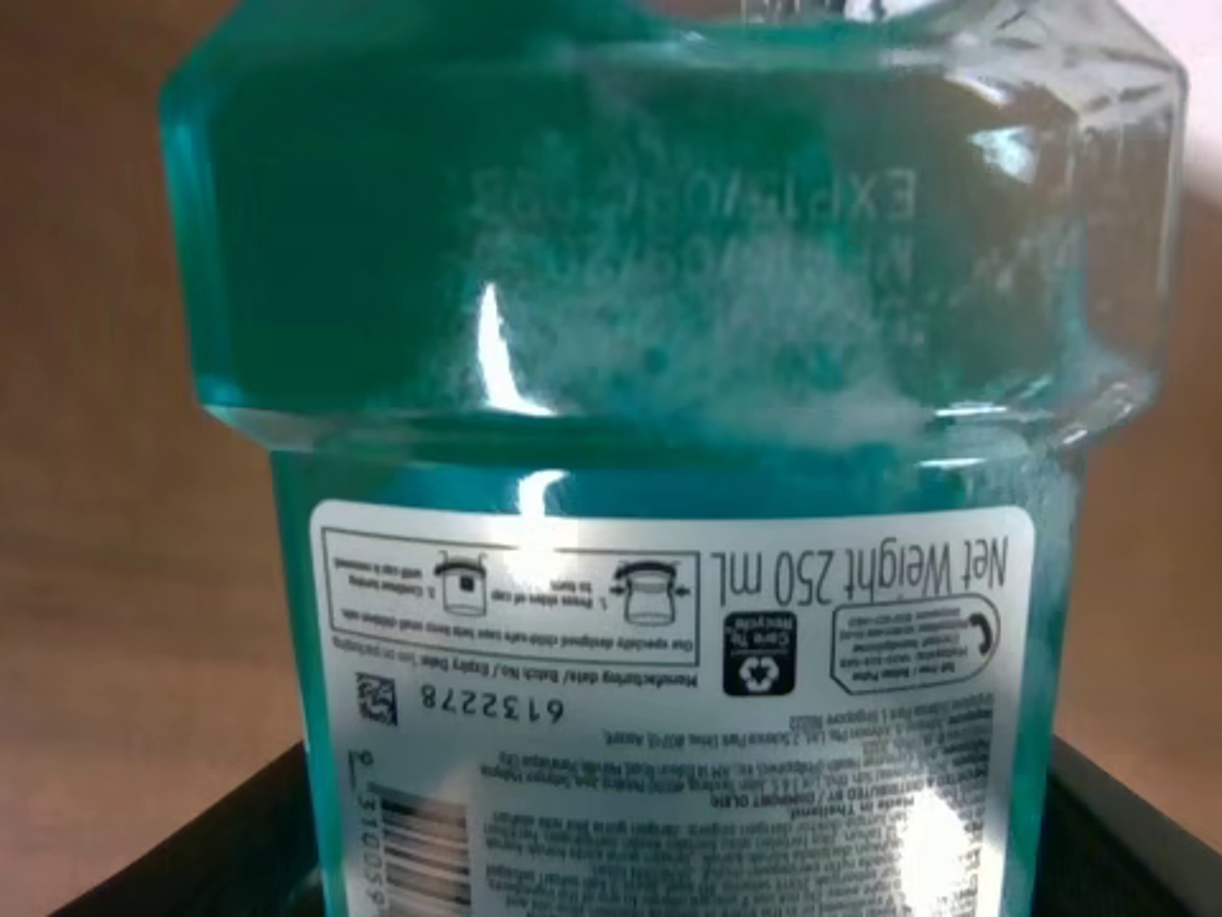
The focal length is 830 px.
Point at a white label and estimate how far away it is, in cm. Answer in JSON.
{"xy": [675, 714], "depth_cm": 5.8}
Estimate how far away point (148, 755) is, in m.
0.36
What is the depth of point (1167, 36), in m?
0.48
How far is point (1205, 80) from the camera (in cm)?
51.3
